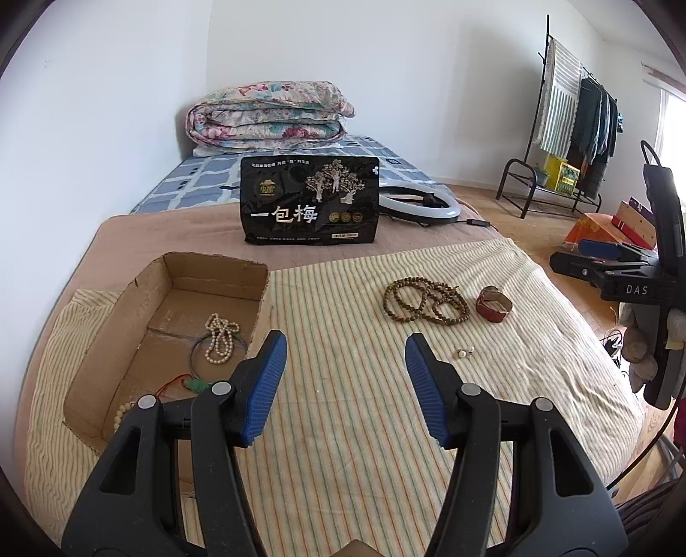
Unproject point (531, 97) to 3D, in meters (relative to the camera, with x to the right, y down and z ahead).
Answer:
(1.597, -1.474, 1.458)

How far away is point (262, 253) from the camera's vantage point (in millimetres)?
423

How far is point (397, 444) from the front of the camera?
205mm

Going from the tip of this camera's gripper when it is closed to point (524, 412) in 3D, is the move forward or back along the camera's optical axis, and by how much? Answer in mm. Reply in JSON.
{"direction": "back", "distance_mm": 68}

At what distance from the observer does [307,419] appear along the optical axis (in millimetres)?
220

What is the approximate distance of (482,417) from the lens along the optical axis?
60mm

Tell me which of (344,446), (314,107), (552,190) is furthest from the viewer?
(552,190)

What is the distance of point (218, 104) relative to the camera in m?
0.832

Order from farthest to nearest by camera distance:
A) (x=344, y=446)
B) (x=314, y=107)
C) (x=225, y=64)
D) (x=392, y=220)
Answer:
(x=225, y=64)
(x=314, y=107)
(x=392, y=220)
(x=344, y=446)

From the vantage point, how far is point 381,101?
4.668 feet

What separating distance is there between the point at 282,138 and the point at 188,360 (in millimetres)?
1063

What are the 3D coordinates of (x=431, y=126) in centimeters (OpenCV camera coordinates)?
(60.9, -100.9, 158.3)

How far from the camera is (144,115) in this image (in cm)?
55.3

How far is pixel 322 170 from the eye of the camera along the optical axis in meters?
0.411

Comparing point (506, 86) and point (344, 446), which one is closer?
point (344, 446)

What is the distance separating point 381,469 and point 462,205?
27.54 inches

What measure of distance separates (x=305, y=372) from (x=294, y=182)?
0.299 meters

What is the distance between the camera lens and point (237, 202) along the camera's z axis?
1.851ft

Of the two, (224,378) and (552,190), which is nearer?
(224,378)

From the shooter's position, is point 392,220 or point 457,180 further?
point 457,180

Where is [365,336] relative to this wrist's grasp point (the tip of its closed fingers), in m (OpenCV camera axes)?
(0.026, 0.043, 0.175)

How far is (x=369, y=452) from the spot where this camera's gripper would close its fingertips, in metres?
0.149

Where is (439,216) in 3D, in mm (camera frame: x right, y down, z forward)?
(205, -117, 536)

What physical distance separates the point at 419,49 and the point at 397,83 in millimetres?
310

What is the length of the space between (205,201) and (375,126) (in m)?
1.329

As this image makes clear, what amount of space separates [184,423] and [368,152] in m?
1.258

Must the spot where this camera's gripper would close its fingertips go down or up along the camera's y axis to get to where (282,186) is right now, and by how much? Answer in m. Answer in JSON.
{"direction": "up", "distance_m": 0.173}
